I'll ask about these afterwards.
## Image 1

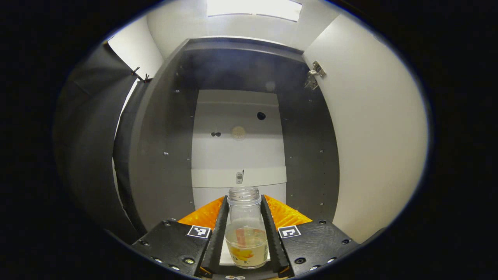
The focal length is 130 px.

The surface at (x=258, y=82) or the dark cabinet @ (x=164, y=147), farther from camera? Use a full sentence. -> Of the surface at (x=258, y=82) and the dark cabinet @ (x=164, y=147), the one with the larger depth is the surface at (x=258, y=82).
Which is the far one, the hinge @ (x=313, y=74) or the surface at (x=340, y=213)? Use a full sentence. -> Of the hinge @ (x=313, y=74) and the surface at (x=340, y=213), the more remote from the camera is the hinge @ (x=313, y=74).
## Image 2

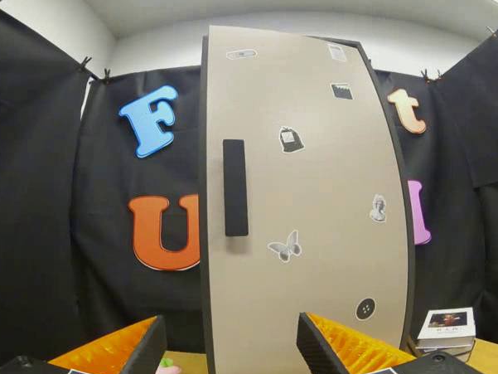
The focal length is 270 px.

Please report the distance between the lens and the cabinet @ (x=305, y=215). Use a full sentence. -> In camera coordinates, the cabinet @ (x=305, y=215) has a depth of 38.6 cm.
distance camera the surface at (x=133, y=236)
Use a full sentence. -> From the viewpoint of this photo, the surface at (x=133, y=236) is 77.5 cm away.
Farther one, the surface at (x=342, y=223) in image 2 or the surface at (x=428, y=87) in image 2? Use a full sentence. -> Between the surface at (x=342, y=223) in image 2 and the surface at (x=428, y=87) in image 2, the more distant from the lens is the surface at (x=428, y=87) in image 2.
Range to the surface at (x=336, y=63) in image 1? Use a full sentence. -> Relative to the camera, the surface at (x=336, y=63) in image 1 sits at a depth of 15.5 cm.
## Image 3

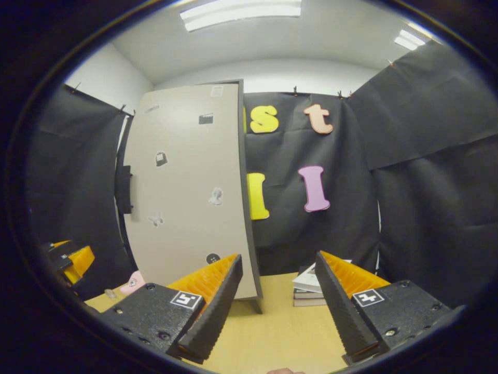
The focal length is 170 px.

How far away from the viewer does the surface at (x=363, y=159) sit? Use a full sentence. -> The distance from the camera to the surface at (x=363, y=159) is 74.7 cm.
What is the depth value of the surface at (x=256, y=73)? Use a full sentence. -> The surface at (x=256, y=73) sits 90.5 cm from the camera.
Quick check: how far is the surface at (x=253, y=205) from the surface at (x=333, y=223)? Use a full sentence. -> The straight-line distance between the surface at (x=253, y=205) and the surface at (x=333, y=223) is 43.3 cm.
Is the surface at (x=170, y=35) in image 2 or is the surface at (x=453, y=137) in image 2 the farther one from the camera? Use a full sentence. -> Measured from the camera, the farther of the surface at (x=170, y=35) in image 2 and the surface at (x=453, y=137) in image 2 is the surface at (x=170, y=35) in image 2.
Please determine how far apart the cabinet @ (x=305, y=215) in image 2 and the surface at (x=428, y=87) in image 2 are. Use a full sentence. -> The vector from the cabinet @ (x=305, y=215) in image 2 to the surface at (x=428, y=87) in image 2 has a length of 122.6 cm.
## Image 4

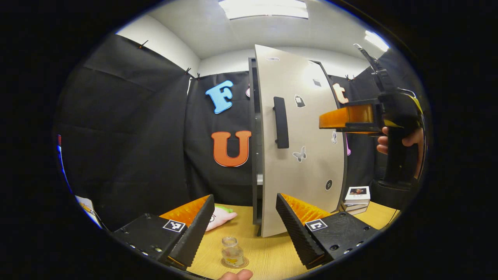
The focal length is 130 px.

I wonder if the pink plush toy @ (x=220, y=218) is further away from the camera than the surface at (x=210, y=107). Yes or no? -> no
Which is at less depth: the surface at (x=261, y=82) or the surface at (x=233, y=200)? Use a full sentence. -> Of the surface at (x=261, y=82) and the surface at (x=233, y=200), nearest the camera position is the surface at (x=261, y=82).
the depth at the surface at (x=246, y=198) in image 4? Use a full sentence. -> The camera's distance to the surface at (x=246, y=198) in image 4 comes out to 74.9 cm.
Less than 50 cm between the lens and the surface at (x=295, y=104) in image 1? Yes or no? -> yes
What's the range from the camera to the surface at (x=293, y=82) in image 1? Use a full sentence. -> Relative to the camera, the surface at (x=293, y=82) in image 1 sits at a depth of 33.3 cm.
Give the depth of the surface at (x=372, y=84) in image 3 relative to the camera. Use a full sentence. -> The distance between the lens and the surface at (x=372, y=84) in image 3 is 58.9 cm.
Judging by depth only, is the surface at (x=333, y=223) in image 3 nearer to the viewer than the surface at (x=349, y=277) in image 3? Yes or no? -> no
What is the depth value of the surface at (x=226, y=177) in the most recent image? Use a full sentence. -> Looking through the camera, the surface at (x=226, y=177) in the most recent image is about 78.9 cm away.
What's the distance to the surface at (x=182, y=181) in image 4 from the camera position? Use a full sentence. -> Measured from the camera, the surface at (x=182, y=181) in image 4 is 80.1 cm away.
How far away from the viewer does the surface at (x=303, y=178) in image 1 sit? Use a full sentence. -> From the lens, the surface at (x=303, y=178) in image 1 is about 29.6 cm away.
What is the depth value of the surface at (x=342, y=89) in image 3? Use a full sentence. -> Looking through the camera, the surface at (x=342, y=89) in image 3 is about 82.2 cm away.
